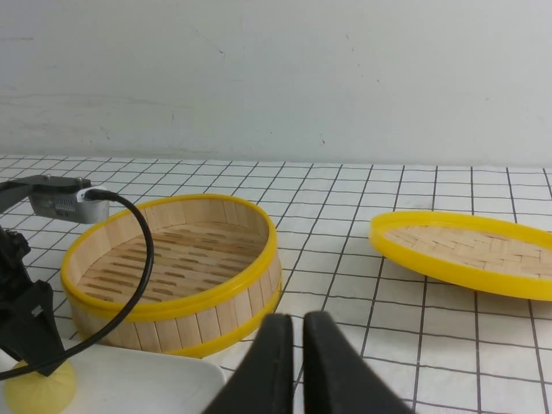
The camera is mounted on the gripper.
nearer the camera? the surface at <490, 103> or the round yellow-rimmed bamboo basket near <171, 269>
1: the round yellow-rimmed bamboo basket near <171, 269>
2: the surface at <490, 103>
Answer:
1
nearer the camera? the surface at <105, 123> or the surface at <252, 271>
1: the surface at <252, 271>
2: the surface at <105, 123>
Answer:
1
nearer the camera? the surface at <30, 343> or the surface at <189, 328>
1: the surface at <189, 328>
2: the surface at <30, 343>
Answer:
2
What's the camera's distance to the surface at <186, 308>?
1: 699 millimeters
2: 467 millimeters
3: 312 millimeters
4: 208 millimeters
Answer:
2
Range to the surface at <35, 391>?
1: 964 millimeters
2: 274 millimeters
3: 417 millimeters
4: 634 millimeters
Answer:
3
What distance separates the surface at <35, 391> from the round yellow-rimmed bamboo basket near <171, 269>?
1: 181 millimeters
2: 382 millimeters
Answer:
1
